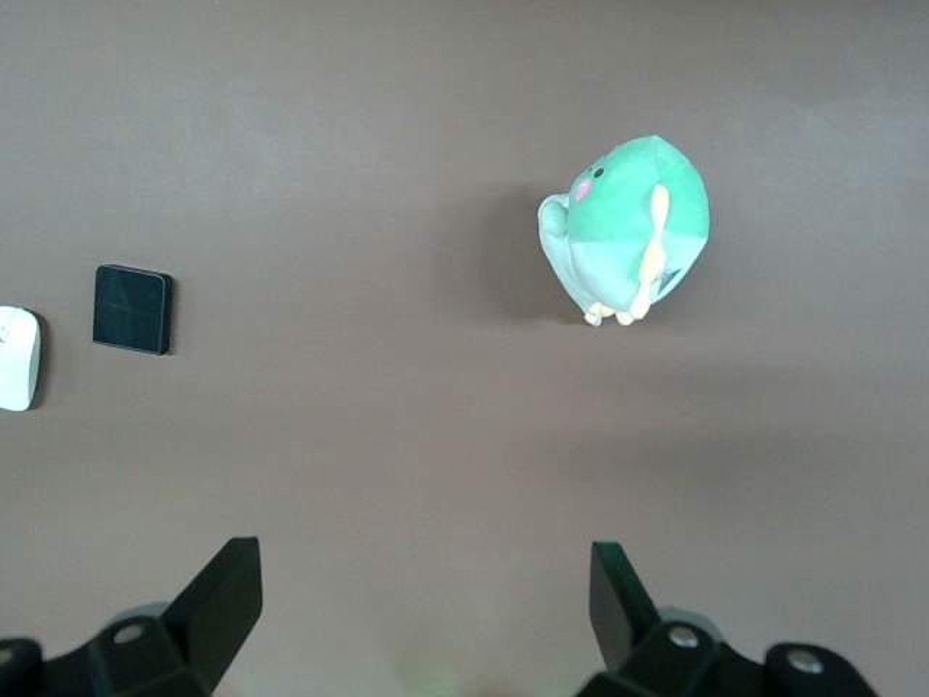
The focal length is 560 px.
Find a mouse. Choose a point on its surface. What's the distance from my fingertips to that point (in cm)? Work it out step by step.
Where the fingertips would meet: pixel (431, 555), depth: about 16.4 cm
Mouse: pixel (21, 337), depth: about 58.4 cm
Ahead = object depth - fingertip depth = 58.4 - 16.4 = 42.0 cm
Right of the fingertips: about -45.8 cm
Down from the fingertips: about -7.4 cm
Total distance = sqrt(ahead^2 + right^2 + down^2) = sqrt(42.0^2 + (-45.8)^2 + (-7.4)^2) = 62.6 cm
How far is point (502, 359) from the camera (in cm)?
58.5
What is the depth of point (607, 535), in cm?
61.1
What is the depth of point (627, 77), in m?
0.533
